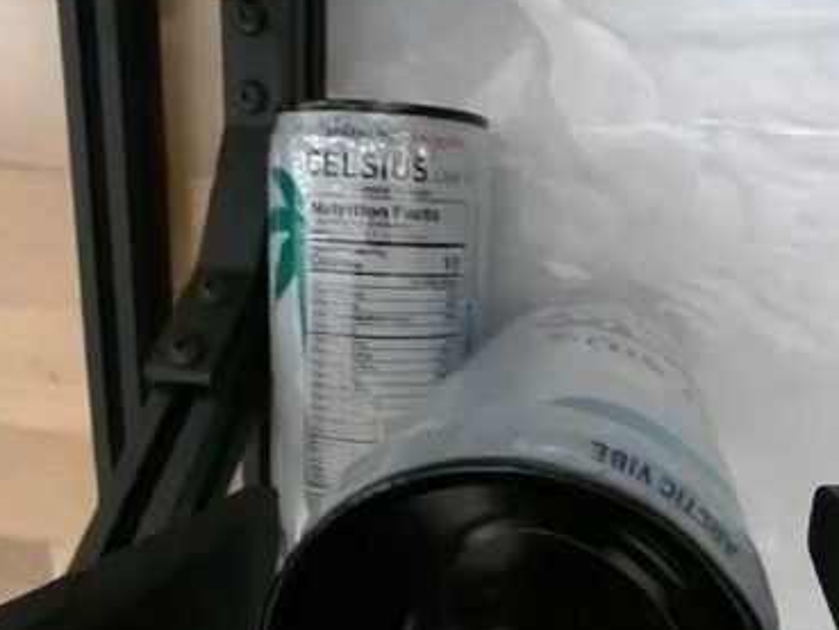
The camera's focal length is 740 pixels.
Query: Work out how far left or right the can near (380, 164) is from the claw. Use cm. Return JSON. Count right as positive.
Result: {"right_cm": -3.1}
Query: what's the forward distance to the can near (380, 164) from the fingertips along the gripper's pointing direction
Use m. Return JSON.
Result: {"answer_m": 0.080}
